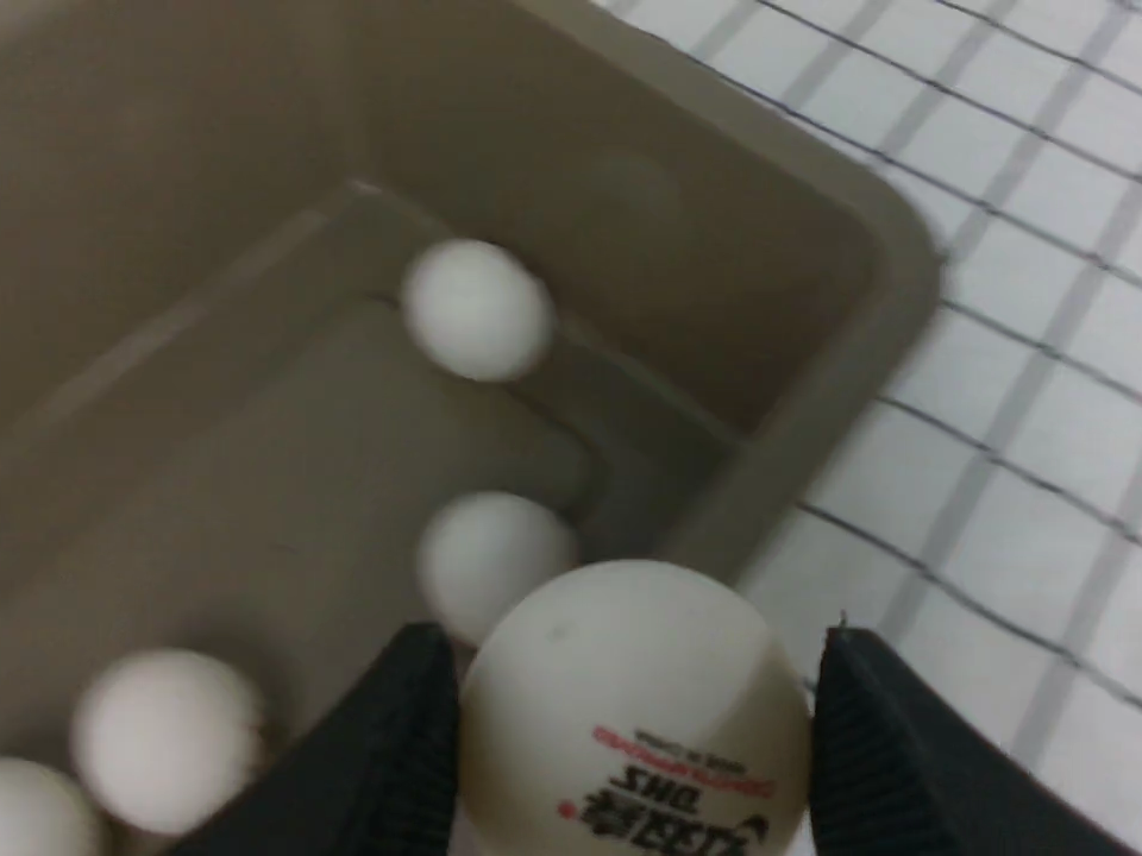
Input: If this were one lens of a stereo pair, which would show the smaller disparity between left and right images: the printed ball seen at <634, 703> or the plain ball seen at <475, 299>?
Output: the plain ball
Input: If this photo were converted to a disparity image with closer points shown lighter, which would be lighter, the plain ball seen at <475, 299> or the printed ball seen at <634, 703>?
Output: the printed ball
